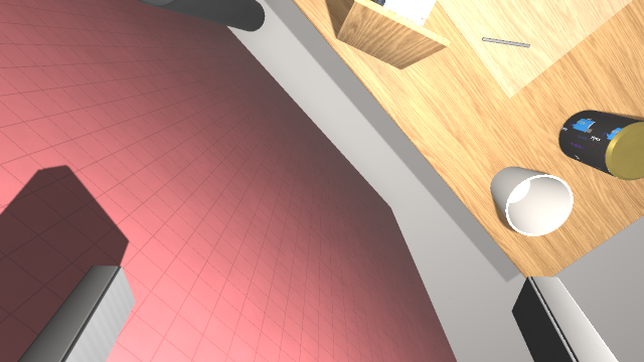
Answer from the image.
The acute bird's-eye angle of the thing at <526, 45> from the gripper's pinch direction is 7°.
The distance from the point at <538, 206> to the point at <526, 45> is 230 mm.
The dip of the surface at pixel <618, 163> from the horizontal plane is 1°.
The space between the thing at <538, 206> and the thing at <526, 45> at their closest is 169 mm.
